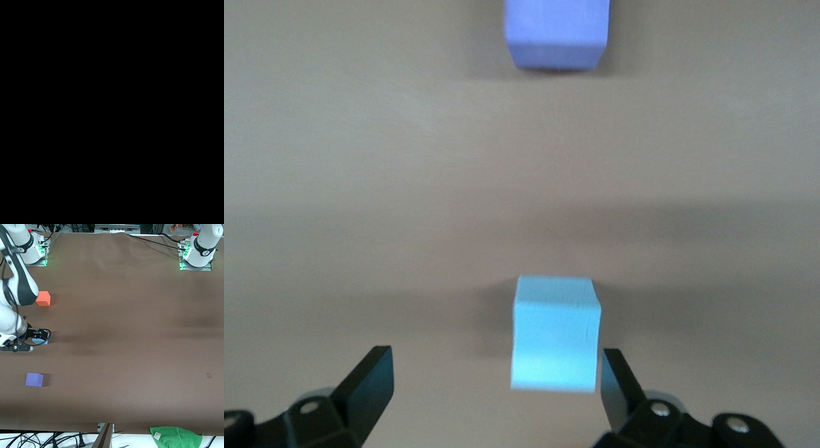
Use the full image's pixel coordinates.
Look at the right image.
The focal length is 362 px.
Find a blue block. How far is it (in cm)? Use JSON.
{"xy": [556, 332], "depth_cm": 23.8}
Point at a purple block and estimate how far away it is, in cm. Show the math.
Pixel: (556, 32)
Edge pixels: (504, 34), (608, 34)
Span in pixels = 608 - 504 = 104 px
Actual span ~ 6.1 cm
Distance = focal length * actual span / span in pixels = 362 * 6.1 / 104 = 21.2 cm
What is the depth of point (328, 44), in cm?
27.4
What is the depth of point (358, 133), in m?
0.28
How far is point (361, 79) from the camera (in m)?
0.28
